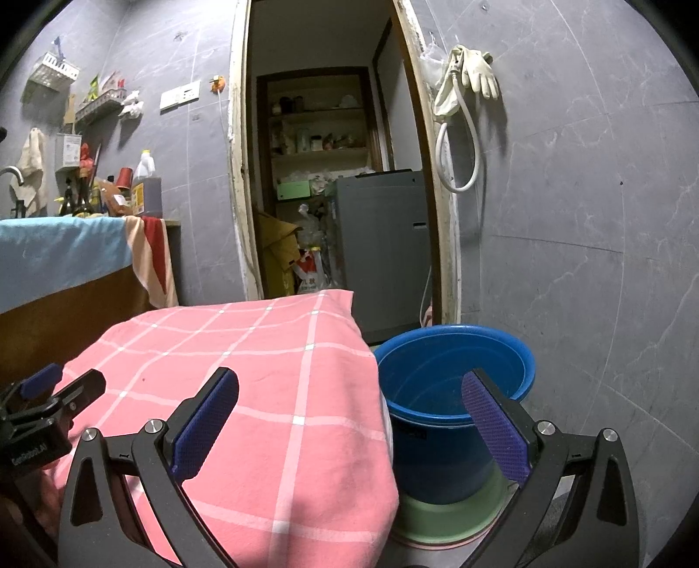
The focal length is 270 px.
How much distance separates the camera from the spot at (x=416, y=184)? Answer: 1232 mm.
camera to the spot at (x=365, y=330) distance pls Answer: 1346 mm.
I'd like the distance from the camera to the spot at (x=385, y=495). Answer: 155 mm.
